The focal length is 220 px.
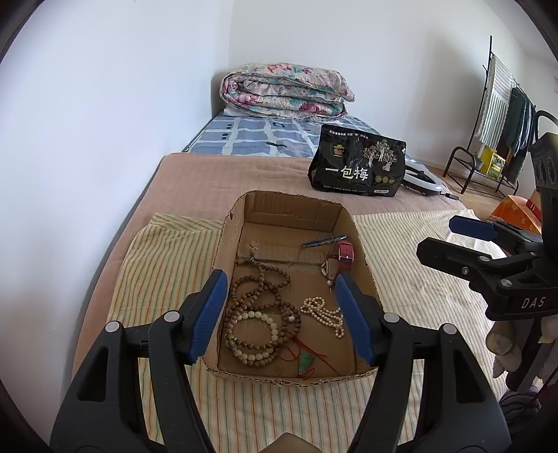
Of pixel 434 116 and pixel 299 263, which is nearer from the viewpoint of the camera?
pixel 299 263

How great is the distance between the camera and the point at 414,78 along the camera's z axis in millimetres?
1311

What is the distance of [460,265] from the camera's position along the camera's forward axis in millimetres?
90

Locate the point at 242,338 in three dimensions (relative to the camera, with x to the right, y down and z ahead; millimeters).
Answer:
(-40, 129, 206)

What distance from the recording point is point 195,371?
174 mm

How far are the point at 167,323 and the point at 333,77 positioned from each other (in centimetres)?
124.5

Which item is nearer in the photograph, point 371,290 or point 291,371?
point 291,371

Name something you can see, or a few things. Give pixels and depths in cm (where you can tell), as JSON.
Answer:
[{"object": "pale bead bracelet", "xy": [260, 335]}, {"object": "pearl strand", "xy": [323, 310]}, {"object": "red-strapped watch", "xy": [345, 253], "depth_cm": 25.8}, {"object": "striped cloth", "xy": [398, 250], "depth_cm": 35.5}, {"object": "cardboard box", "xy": [296, 213], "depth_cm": 35.0}, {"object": "dark slim clip", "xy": [323, 241], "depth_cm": 31.2}]

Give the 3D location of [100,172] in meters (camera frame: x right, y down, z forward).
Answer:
(-0.295, -0.079, 0.258)

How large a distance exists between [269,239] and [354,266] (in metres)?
0.135

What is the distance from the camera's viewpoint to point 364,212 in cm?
44.0

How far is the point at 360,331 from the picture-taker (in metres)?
0.076

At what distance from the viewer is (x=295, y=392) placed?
0.172 m

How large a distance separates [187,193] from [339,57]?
1.573m

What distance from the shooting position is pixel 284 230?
0.355 metres

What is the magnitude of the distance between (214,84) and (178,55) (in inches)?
23.29

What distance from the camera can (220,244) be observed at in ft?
0.796

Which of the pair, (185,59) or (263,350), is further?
(185,59)
